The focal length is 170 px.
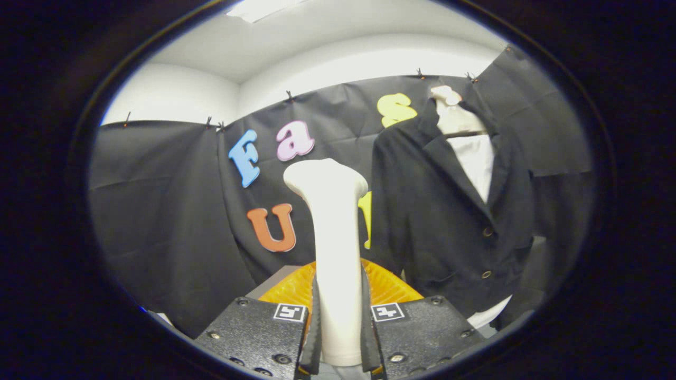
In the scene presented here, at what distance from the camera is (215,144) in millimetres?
801

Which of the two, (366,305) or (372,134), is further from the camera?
(372,134)

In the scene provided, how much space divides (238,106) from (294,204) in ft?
4.297

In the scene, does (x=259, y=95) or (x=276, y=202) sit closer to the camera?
(x=276, y=202)

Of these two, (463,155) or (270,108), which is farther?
(270,108)

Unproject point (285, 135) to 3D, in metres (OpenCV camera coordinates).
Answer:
(-0.288, -0.322, 0.779)

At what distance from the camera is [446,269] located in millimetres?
256

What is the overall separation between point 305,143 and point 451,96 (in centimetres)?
64.8

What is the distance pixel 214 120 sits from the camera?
3.175 feet

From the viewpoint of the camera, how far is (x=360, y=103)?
2.433 feet

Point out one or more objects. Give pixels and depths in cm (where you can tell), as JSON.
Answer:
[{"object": "white garment steamer", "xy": [333, 237]}, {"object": "white shirt", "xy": [475, 164], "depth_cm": 27.1}, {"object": "pale mannequin bust", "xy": [454, 113], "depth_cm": 29.6}, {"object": "black jacket", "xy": [444, 226], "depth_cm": 27.2}]

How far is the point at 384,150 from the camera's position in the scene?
34.1cm

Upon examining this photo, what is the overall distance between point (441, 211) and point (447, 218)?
0.020m

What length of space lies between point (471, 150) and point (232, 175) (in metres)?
1.072

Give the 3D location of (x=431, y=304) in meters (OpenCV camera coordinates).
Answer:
(0.044, 0.064, 0.057)

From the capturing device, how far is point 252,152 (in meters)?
0.798

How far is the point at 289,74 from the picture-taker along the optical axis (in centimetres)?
104.3

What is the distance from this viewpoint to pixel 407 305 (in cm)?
6.0
